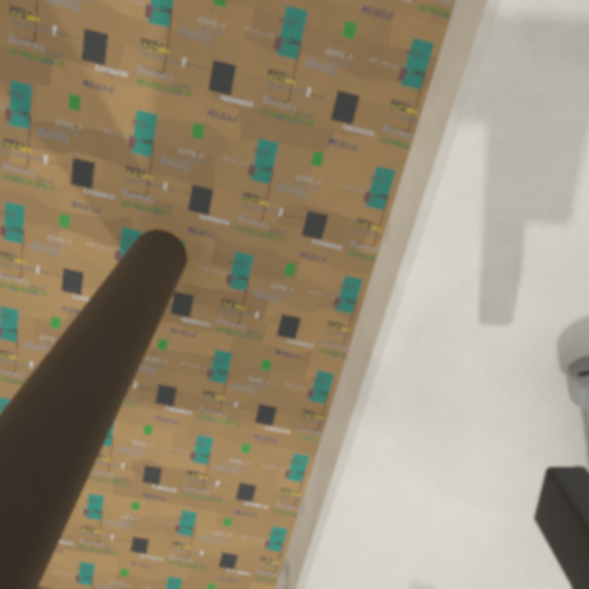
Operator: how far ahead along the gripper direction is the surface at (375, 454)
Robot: 0.036 m
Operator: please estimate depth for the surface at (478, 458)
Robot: 0.155 m
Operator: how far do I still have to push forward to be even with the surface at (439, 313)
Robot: 0.036 m
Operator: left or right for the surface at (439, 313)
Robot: Right
